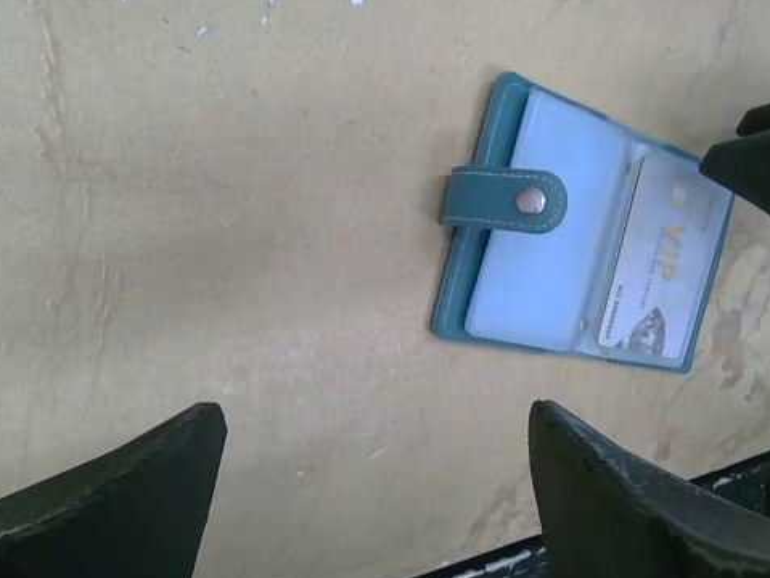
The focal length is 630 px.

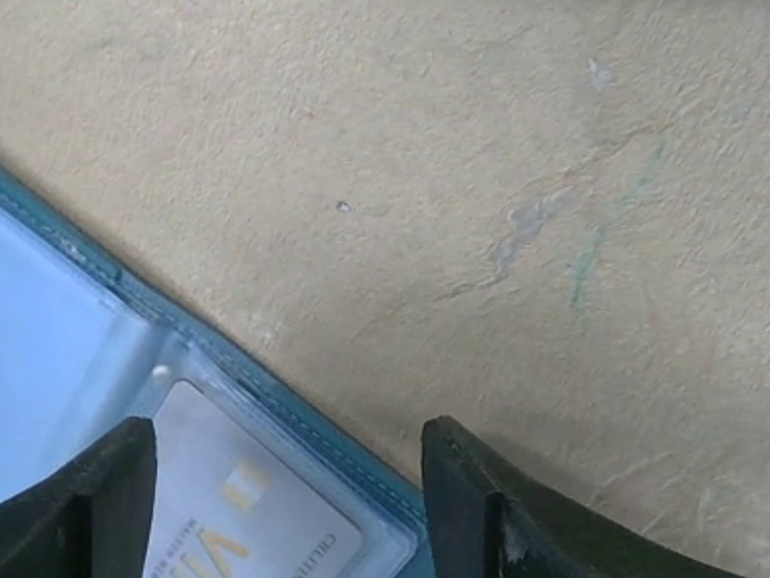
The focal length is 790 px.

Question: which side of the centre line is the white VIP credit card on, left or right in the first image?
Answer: Right.

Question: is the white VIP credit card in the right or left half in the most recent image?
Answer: Left.

